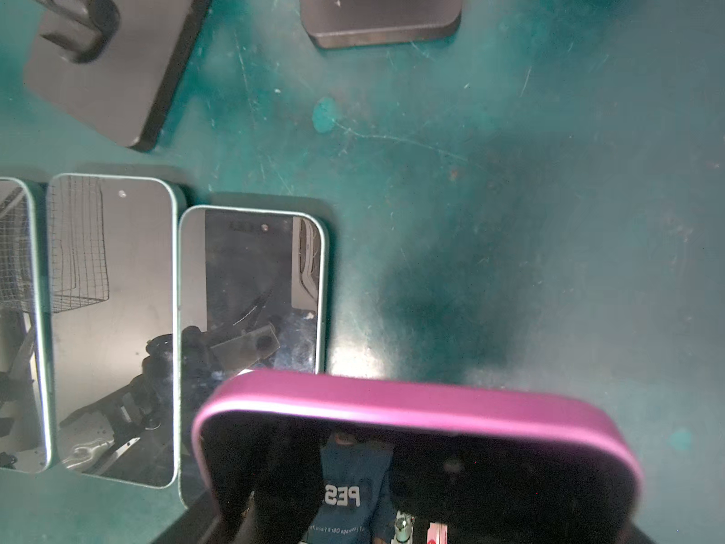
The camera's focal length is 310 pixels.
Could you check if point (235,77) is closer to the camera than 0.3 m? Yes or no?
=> Yes
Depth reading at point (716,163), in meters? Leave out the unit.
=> 0.106
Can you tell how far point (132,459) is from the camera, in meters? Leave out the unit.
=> 0.179
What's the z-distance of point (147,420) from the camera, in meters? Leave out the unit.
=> 0.174
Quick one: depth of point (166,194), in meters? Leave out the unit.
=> 0.157
